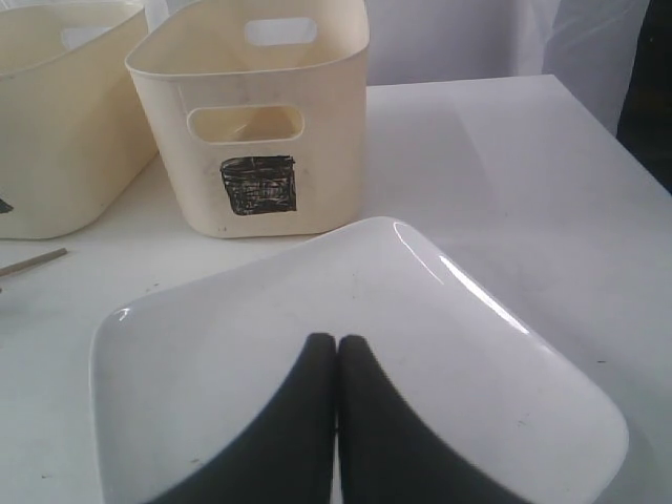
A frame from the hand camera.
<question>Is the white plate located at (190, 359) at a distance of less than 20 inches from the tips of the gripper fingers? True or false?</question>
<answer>True.</answer>
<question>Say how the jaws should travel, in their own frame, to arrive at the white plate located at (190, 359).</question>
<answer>Left: 3.4 inches, down: 4.6 inches, forward: 6.9 inches.</answer>
